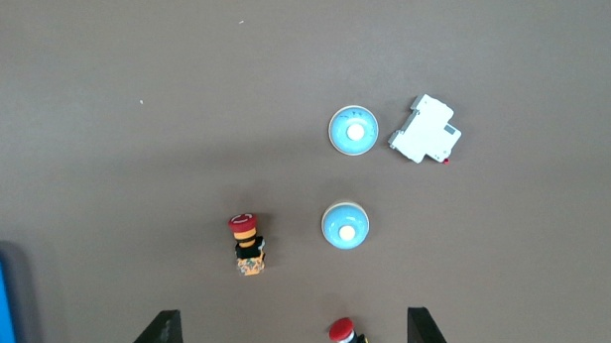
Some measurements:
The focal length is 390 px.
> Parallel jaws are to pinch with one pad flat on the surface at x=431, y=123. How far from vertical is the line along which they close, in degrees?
about 1 deg
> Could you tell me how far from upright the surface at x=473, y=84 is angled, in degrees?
about 90 deg
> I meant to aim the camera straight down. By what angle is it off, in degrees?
about 10 deg
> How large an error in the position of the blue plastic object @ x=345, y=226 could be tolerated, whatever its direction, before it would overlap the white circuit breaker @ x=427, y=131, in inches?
about 3 inches
